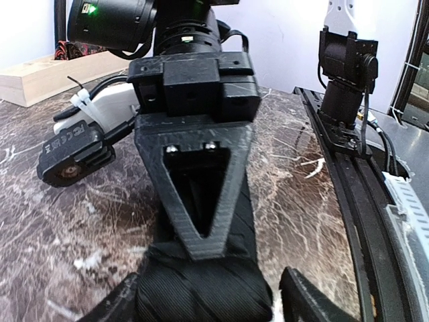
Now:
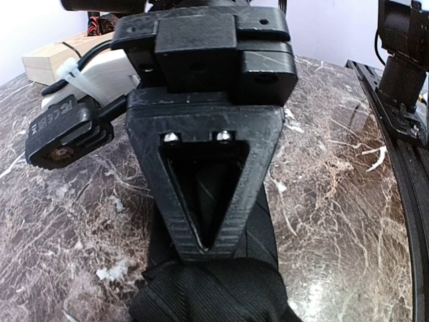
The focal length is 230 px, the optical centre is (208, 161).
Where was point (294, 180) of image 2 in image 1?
hidden
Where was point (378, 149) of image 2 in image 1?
[316, 161]
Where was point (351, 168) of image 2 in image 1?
[290, 176]
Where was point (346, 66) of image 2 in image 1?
[294, 92]
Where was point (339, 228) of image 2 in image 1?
[280, 222]
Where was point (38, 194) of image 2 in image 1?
[15, 200]
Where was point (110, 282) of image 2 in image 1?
[87, 270]
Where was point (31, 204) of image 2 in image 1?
[9, 209]
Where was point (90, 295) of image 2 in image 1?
[69, 282]
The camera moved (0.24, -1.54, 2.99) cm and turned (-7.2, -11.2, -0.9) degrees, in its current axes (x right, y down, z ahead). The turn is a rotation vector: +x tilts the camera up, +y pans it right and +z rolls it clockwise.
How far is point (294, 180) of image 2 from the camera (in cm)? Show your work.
Match in image 1: hidden, so can't triangulate
Depth by eye ≈ 15.4 cm
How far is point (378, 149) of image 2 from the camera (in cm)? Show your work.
Match in image 1: (316, 161)
Lens distortion: too large to triangulate
Depth by eye ≈ 17.9 cm
